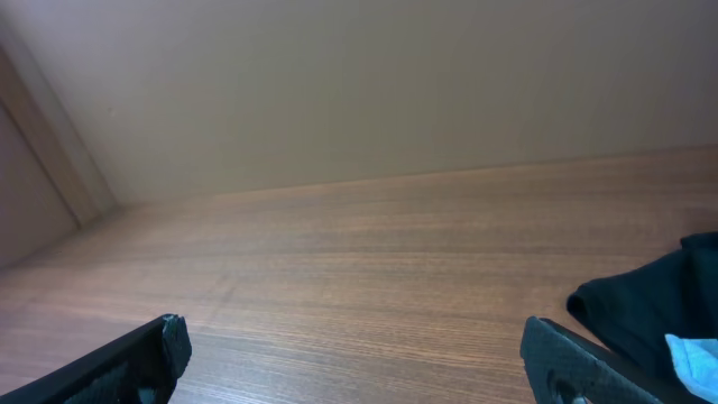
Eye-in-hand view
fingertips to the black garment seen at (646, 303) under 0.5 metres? Yep
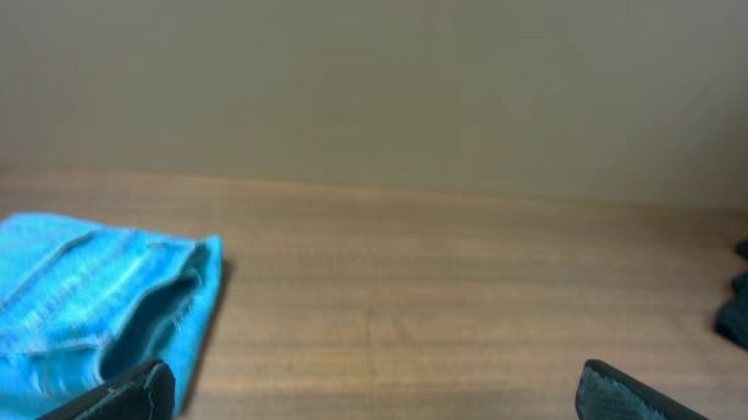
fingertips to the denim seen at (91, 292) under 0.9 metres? Yep
